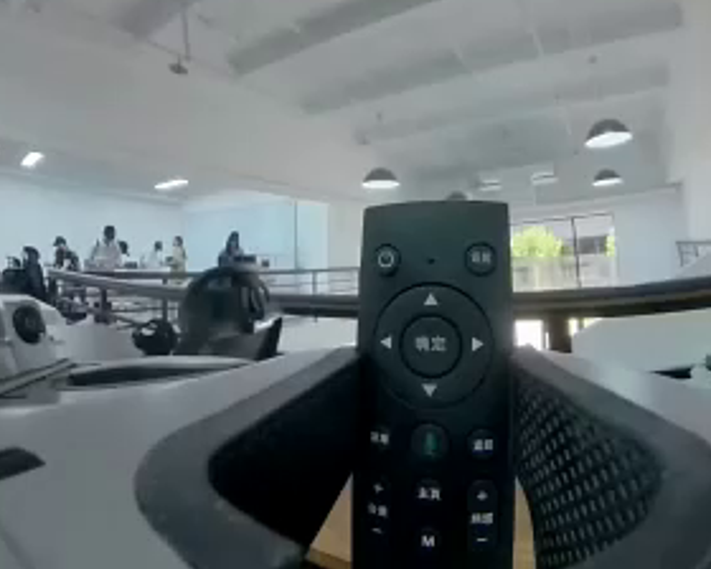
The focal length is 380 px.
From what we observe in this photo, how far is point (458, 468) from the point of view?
0.105 meters

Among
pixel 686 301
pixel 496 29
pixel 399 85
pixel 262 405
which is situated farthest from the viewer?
pixel 399 85

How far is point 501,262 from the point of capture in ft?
0.334

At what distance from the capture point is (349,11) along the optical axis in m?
3.447

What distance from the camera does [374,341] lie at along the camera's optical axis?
111mm

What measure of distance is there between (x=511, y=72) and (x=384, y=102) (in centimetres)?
185.9

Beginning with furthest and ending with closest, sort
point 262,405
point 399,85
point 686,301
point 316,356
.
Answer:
point 399,85
point 686,301
point 316,356
point 262,405

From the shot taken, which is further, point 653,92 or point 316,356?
point 653,92

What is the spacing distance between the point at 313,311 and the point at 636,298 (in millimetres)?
1024

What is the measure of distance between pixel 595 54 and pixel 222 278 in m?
4.825

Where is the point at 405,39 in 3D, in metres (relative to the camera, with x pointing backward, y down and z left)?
(-3.743, -2.740, -0.487)

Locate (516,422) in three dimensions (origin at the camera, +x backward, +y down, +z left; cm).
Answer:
(-10.1, 3.9, -4.2)

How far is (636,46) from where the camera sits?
317.7 cm

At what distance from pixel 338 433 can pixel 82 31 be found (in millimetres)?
5050

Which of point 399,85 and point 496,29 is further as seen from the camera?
point 399,85

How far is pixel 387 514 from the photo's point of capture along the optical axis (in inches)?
4.33

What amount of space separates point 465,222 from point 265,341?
120.5cm

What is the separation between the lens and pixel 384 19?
333.6 cm

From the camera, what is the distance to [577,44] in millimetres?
3361

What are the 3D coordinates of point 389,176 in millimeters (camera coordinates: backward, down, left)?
(-5134, -1455, -447)

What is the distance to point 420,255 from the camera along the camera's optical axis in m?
0.106

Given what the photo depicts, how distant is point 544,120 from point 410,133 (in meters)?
2.169
